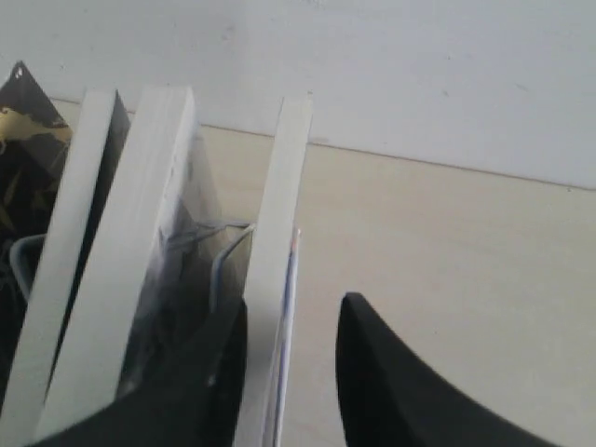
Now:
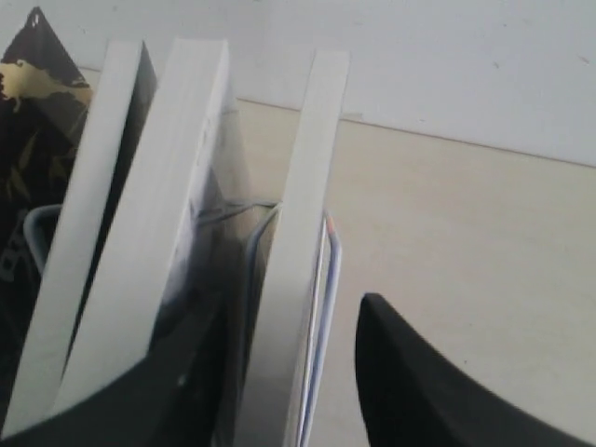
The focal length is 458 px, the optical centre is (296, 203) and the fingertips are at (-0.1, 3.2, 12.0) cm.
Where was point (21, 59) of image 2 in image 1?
[6, 107]
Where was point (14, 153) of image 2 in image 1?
[0, 190]
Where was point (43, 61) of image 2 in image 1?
[26, 107]
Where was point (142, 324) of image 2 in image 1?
[117, 340]
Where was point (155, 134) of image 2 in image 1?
[128, 172]
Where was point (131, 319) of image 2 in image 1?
[108, 336]
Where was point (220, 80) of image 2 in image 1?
[183, 123]
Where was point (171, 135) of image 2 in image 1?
[141, 172]
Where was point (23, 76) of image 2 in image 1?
[8, 122]
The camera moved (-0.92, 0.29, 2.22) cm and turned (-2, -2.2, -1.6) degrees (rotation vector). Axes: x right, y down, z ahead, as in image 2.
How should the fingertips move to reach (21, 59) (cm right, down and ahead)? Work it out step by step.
In image 1: (6, 107)
Lens distortion: small
Corrected for the turn = (6, 107) rotated by (2, 2.2, 1.6) degrees = (31, 85)
Disparity in y = 85 - 59 = 26 px
Pixels from centre = 85 - 203 = -118 px
Depth = (focal length × move down - pixels from centre × move ahead) / disparity = (458 × 0.29 - (-118) × 2.22) / 26 = (132.82 - (-261.96)) / 26 = 394.78 / 26 = 15.2 cm
Right of the camera = (x - centre x) × depth / focal length = (21 - 296) × 15.2 / 458 = -9.1 cm
Down from the camera = (y - centre y) × depth / focal length = (59 - 203) × 15.2 / 458 = -4.8 cm
From the fingertips = (right, down, depth) - fingertips = (-9.1, -4.8, 15.2) - (-0.1, 3.2, 12.0) = (-9.0, -8.0, 3.2) cm
Between the fingers? no
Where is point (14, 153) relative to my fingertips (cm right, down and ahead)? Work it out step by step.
In image 1: (0, 190)
Lens distortion: small
Corrected for the turn = (0, 190) rotated by (2, 2.2, 1.6) degrees = (24, 167)
Disparity in y = 167 - 153 = 14 px
Pixels from centre = 167 - 203 = -36 px
Depth = (focal length × move down - pixels from centre × move ahead) / disparity = (458 × 0.29 - (-36) × 2.22) / 14 = (132.82 - (-79.92)) / 14 = 212.74 / 14 = 15.2 cm
Right of the camera = (x - centre x) × depth / focal length = (14 - 296) × 15.2 / 458 = -9.4 cm
Down from the camera = (y - centre y) × depth / focal length = (153 - 203) × 15.2 / 458 = -1.7 cm
From the fingertips = (right, down, depth) - fingertips = (-9.4, -1.7, 15.2) - (-0.1, 3.2, 12.0) = (-9.3, -4.9, 3.2) cm
Between the fingers? no
